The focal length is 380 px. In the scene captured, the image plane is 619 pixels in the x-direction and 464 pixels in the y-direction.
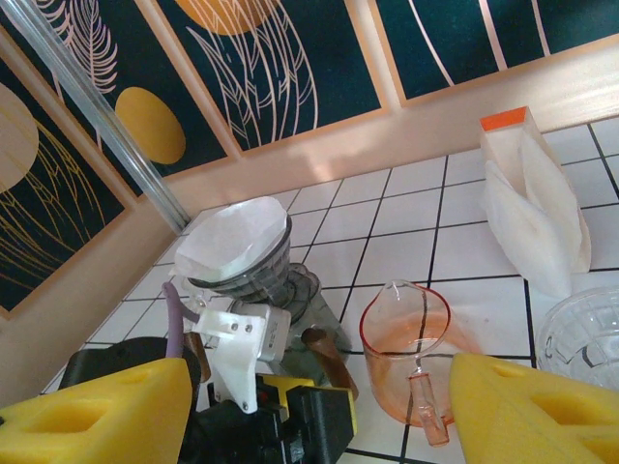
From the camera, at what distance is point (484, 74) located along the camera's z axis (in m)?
0.56

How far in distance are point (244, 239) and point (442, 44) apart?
44.5 cm

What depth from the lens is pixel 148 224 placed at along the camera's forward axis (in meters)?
0.92

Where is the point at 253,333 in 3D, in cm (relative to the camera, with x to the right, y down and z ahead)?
(-3.4, 6.1, 23.7)

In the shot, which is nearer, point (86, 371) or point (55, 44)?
point (86, 371)

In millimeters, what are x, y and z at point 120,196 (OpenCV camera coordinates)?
(-432, -90, 869)

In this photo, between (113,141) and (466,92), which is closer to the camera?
(466,92)

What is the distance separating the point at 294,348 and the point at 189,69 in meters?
0.59

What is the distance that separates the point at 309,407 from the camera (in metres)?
0.27

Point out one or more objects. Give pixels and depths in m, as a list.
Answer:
- dripper (273, 274): 0.319 m
- coffee filter (233, 237): 0.330 m

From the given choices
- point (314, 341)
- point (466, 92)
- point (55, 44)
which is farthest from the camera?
point (55, 44)

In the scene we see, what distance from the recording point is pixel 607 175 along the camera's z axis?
45.4cm

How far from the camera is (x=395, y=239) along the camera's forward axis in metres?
0.54

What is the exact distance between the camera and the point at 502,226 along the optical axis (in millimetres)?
360

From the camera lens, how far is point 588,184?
1.498 feet

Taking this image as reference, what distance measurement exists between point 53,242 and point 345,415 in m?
0.69

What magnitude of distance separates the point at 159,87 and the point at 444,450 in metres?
0.78

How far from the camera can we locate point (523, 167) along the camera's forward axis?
0.36 meters
